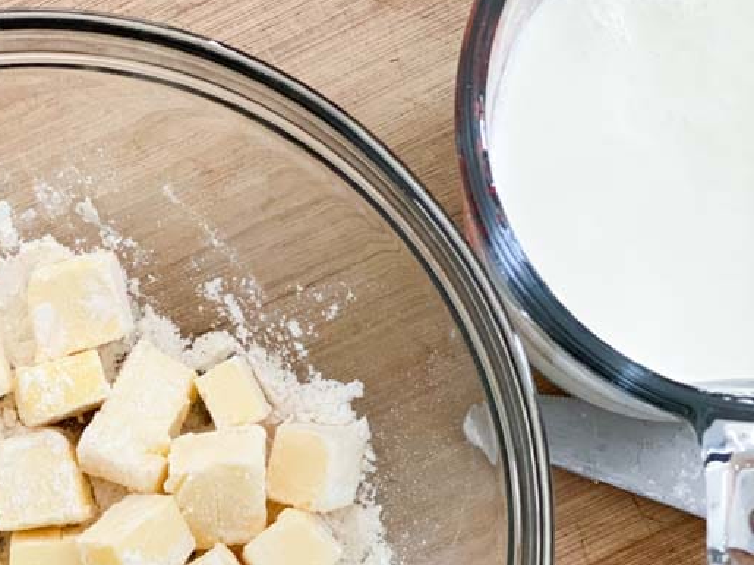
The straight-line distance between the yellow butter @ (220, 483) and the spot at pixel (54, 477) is 40 mm.
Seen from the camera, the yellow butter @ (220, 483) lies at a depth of 475 mm.
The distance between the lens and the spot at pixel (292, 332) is 496 mm.
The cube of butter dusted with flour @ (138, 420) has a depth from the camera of 479 mm.
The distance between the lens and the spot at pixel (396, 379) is 489 mm.
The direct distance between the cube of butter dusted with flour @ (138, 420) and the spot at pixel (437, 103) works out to 104 mm.
